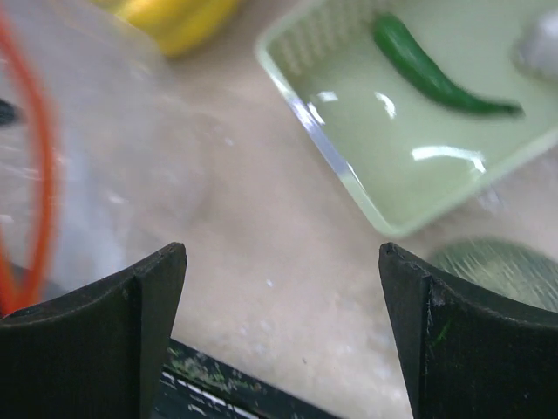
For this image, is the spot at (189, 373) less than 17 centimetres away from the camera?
no
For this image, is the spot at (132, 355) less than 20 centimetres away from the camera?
yes
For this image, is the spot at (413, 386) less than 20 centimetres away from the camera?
yes
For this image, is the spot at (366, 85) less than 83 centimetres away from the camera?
yes
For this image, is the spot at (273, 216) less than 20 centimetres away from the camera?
no
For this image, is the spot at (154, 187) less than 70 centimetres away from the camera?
yes
